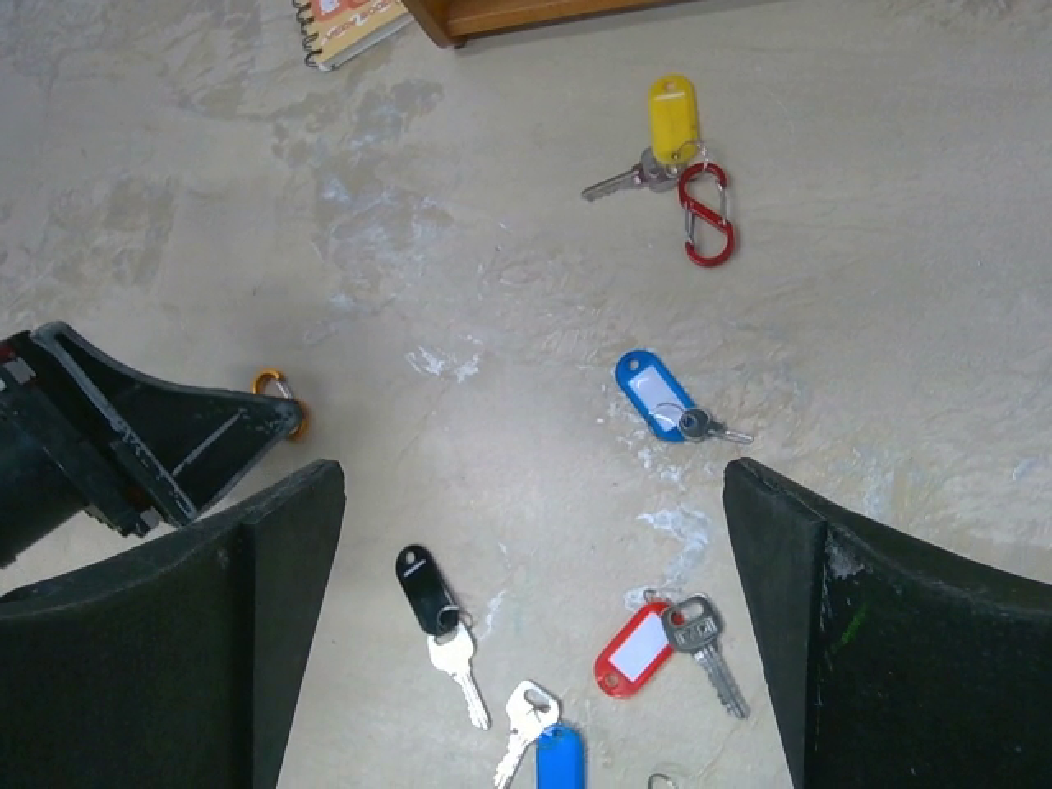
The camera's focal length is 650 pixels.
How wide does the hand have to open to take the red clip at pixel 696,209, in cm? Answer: Probably around 1.8 centimeters.
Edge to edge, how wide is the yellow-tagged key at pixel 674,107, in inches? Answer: Probably around 0.9 inches.
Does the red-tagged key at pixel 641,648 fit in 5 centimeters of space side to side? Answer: yes
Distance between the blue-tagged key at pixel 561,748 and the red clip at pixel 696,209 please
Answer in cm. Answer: My estimate is 25.7 centimeters.
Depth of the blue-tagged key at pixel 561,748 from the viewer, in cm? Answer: Its depth is about 29.0 centimeters.
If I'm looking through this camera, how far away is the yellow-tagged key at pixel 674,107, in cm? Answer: It's roughly 31.8 centimeters from the lens.
